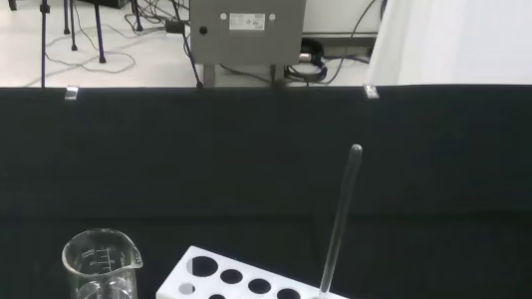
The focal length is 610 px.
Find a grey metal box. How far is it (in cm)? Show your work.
Location: (248, 18)
Edges: (190, 19), (302, 19)
Span in the image = 302 − 190 = 112 px
True span ≈ 43.1 cm
Depth = focal length × true span ÷ span in the image = 610 × 43.1 ÷ 112 = 234.7 cm
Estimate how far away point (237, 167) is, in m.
0.86
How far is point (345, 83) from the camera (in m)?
2.63
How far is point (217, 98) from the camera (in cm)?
100.6
